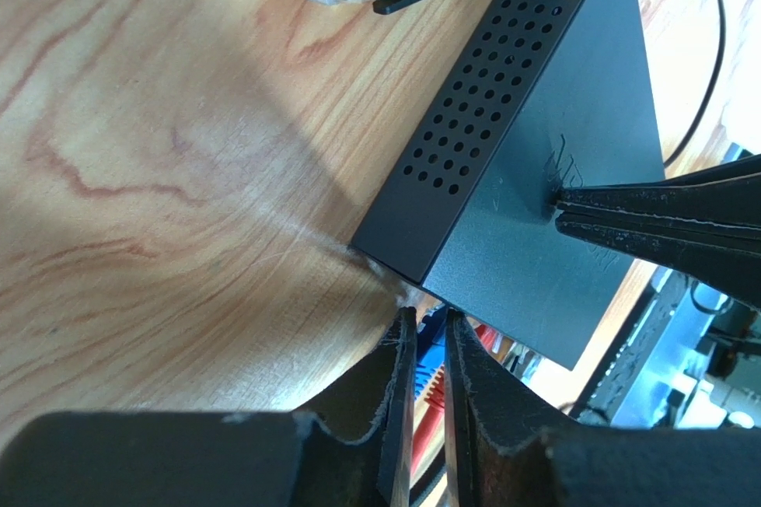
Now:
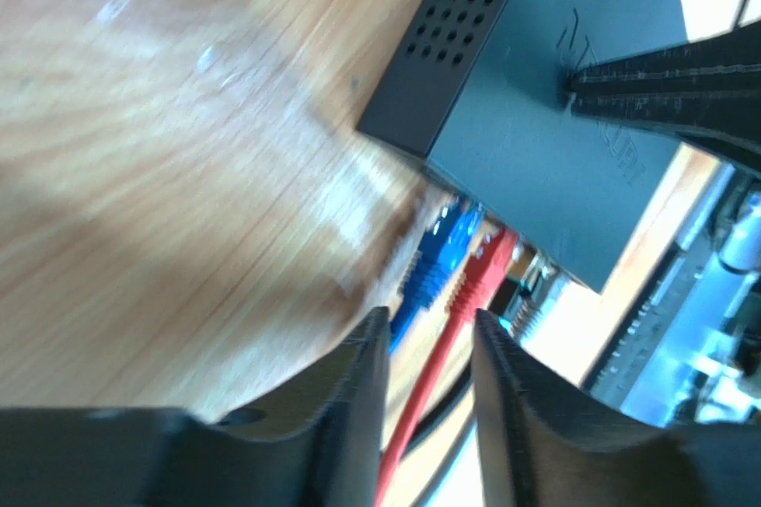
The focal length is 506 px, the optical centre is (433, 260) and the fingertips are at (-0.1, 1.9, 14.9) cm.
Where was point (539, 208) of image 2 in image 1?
[520, 308]
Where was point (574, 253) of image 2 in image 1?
[550, 337]
